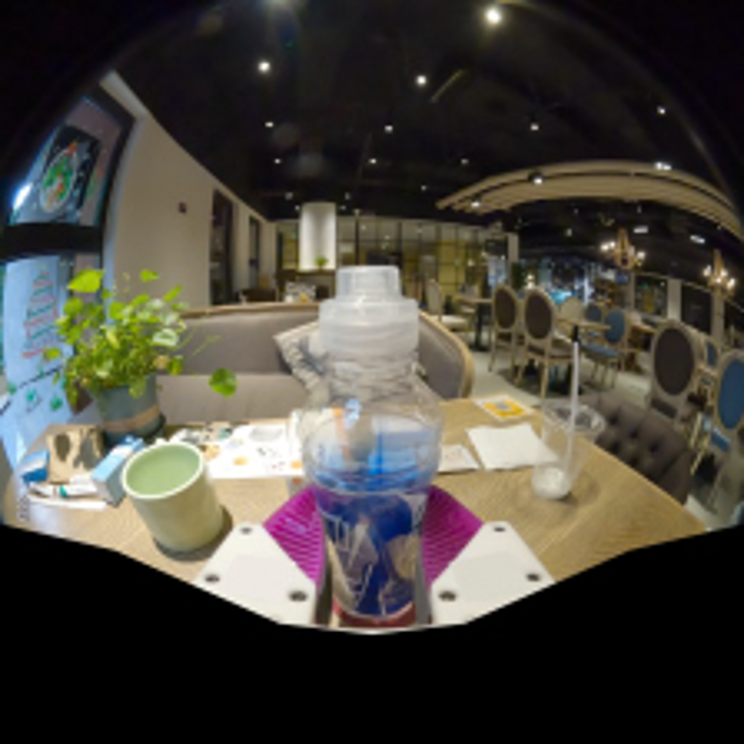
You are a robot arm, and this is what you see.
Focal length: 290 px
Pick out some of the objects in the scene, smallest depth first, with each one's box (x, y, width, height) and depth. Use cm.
light green cup: [123, 442, 100, 109], 24.2 cm
clear plastic cup: [531, 399, 73, 99], 26.2 cm
white paper napkin: [438, 445, 40, 30], 39.6 cm
white paper napkin: [468, 425, 90, 43], 41.4 cm
patterned cushion: [272, 322, 54, 67], 123.1 cm
grey sofa: [159, 302, 313, 123], 130.8 cm
wooden upholstered chair: [525, 289, 46, 110], 220.4 cm
wooden upholstered chair: [488, 286, 37, 93], 278.0 cm
wooden upholstered chair: [425, 279, 47, 53], 394.4 cm
white cylindrical lamp: [299, 203, 36, 69], 459.7 cm

